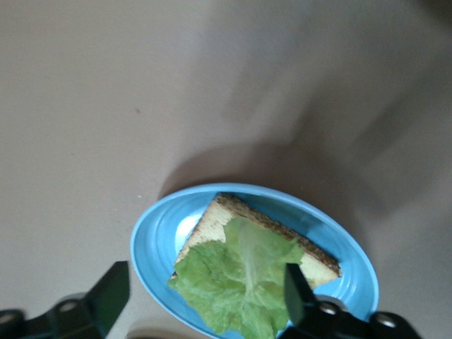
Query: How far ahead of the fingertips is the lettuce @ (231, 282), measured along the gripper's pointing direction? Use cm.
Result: 5.1 centimeters in the pointing direction.
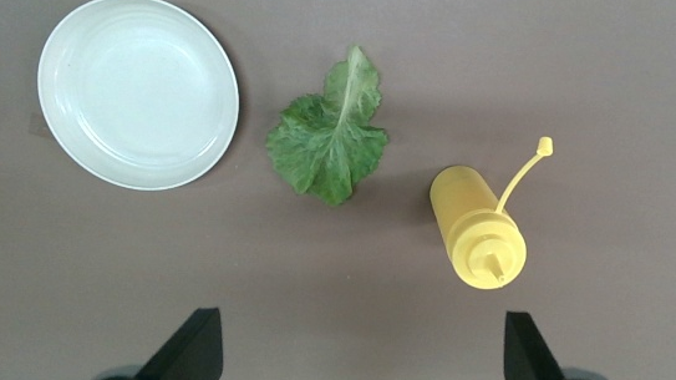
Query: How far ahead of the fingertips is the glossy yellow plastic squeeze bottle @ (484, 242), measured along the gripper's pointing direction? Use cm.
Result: 21.5 centimeters in the pointing direction.
